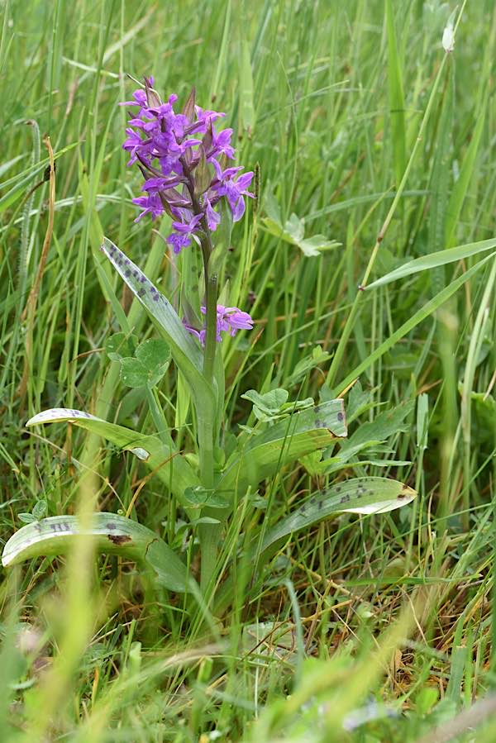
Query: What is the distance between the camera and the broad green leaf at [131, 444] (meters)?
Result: 0.469
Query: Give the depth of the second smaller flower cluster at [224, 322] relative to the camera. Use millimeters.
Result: 476
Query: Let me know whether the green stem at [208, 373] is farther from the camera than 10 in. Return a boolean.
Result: true
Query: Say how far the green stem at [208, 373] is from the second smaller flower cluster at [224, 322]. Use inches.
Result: 0.9
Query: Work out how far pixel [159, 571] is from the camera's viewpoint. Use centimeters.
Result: 47.2
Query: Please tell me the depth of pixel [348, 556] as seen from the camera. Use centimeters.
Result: 53.5
